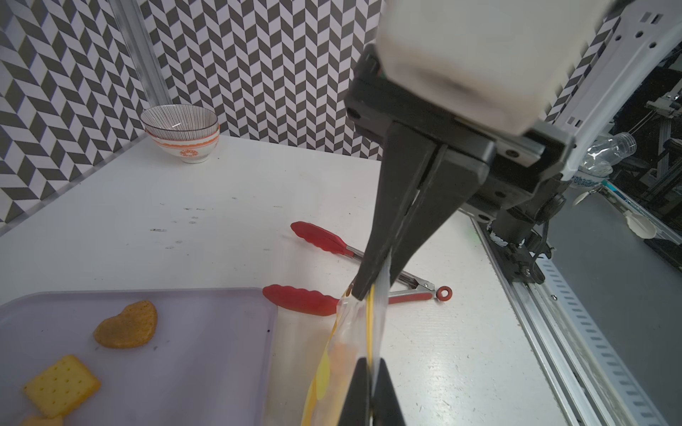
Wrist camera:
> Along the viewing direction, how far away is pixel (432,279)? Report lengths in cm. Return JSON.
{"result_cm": 36.5}
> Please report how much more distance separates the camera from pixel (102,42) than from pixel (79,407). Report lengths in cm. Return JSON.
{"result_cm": 23.7}
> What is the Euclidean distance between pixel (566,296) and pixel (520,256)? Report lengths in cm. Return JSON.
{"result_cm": 8.9}
